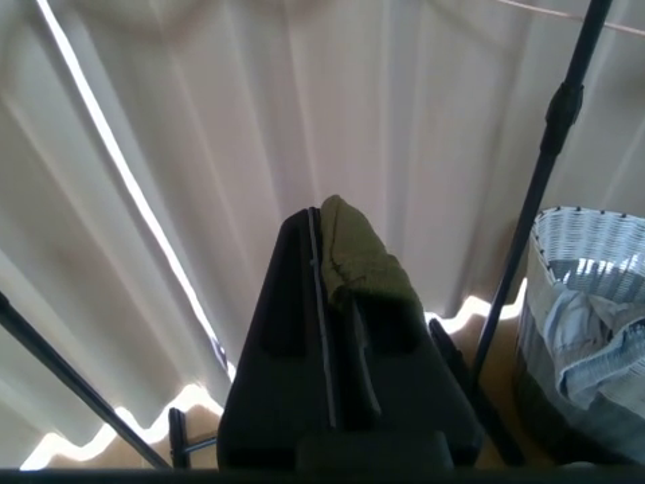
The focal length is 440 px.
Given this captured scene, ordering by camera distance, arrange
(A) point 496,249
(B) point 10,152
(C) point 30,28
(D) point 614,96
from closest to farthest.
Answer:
(C) point 30,28 → (B) point 10,152 → (D) point 614,96 → (A) point 496,249

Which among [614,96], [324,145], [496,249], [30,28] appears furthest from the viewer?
[496,249]

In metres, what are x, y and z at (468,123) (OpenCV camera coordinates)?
(0.244, -0.202, 0.768)

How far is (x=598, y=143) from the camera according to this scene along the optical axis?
897 mm

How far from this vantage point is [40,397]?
90.6 cm

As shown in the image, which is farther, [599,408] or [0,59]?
[599,408]

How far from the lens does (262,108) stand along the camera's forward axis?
0.60m

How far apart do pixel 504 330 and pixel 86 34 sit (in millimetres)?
1153

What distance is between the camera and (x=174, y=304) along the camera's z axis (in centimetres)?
79.0

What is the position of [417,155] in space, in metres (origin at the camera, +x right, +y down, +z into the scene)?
(0.164, -0.154, 0.794)

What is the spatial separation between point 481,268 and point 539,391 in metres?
0.29

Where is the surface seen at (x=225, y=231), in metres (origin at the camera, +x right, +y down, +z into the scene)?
(-0.176, -0.019, 0.780)

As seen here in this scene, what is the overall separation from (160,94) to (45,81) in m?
0.14

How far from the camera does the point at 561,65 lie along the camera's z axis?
2.435 feet

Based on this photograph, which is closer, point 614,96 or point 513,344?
point 614,96

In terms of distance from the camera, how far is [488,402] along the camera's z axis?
108.1cm

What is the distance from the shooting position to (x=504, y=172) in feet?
2.85

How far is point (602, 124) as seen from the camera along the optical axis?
0.86 meters

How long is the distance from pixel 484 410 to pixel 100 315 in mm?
884

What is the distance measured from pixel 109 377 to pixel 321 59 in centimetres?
76.7

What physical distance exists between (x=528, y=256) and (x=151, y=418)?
960 mm

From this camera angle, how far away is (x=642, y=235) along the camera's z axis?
89.5cm

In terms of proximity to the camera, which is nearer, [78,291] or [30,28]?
[30,28]
